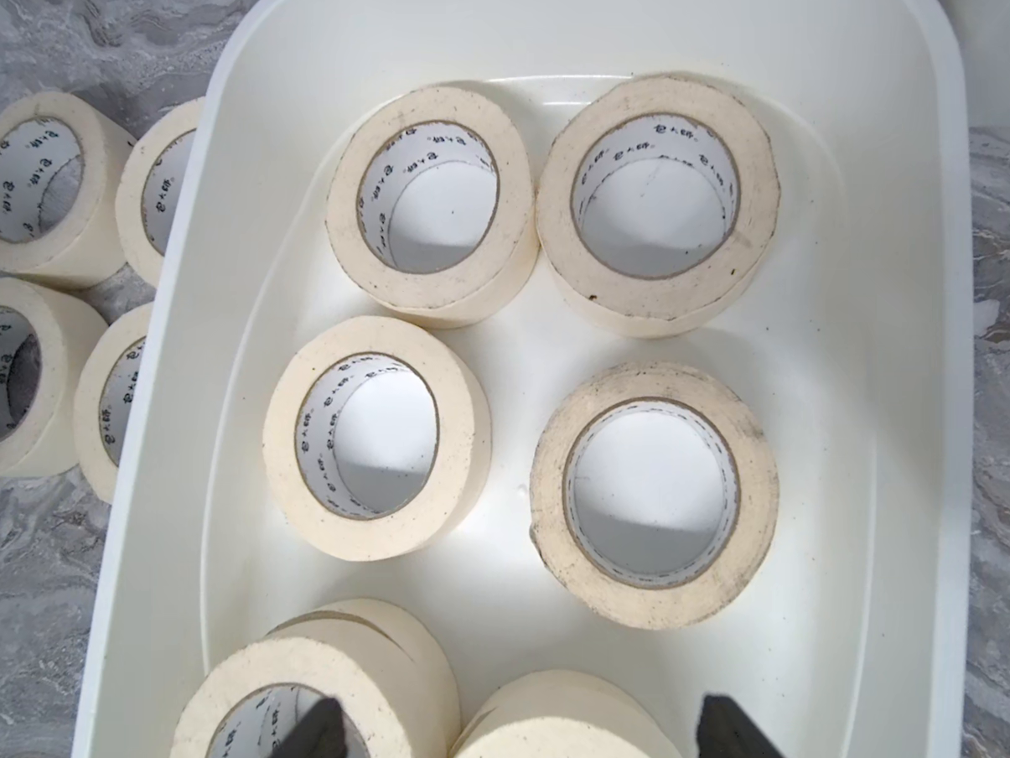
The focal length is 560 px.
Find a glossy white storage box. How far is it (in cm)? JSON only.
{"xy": [533, 12], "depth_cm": 30.4}
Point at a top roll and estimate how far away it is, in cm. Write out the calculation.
Position in the image: (53, 141)
Endpoints: (38, 281), (53, 92)
Span in the image = √((53 − 38)² + (281 − 92)²) = 190 px
Actual span ≈ 12.1 cm
Depth = focal length × actual span / span in the image = 560 × 12.1 / 190 = 35.7 cm
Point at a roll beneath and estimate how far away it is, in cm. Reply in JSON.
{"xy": [8, 323], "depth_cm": 37.1}
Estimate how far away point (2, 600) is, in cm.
35.1
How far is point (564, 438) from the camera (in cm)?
26.9
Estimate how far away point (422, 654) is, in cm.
28.3
